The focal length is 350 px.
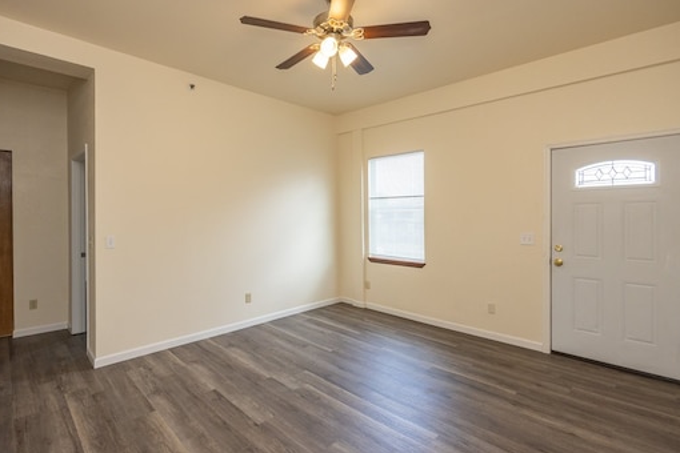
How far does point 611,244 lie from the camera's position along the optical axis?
347 centimetres

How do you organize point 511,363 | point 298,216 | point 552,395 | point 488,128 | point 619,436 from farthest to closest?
point 298,216, point 488,128, point 511,363, point 552,395, point 619,436

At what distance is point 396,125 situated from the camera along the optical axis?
4899mm

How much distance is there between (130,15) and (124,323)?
8.88 feet

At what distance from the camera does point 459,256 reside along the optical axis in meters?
4.39

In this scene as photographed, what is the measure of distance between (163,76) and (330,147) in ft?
8.60

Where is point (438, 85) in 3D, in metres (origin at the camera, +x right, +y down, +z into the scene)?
(1.15, -1.69, 4.36)

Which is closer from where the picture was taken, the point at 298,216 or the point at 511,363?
the point at 511,363

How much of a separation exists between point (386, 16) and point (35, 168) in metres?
4.34

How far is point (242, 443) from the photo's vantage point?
7.01 ft

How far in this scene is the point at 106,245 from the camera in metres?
3.11

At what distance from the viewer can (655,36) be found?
10.5 ft

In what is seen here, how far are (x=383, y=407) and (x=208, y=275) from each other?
238 centimetres

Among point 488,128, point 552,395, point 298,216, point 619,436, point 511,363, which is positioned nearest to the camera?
point 619,436

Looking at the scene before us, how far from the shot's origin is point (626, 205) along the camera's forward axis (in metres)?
3.40

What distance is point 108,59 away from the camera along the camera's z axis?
3.12m

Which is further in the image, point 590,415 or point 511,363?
point 511,363

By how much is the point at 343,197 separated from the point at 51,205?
3952 millimetres

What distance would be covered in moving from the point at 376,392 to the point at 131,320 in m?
2.43

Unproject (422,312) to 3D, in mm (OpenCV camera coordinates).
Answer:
(1043, 1125, 4696)

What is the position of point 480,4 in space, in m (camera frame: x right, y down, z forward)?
(1.00, -1.62, 2.69)

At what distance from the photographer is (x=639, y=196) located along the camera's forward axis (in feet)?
11.0

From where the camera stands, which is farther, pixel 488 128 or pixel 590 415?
pixel 488 128
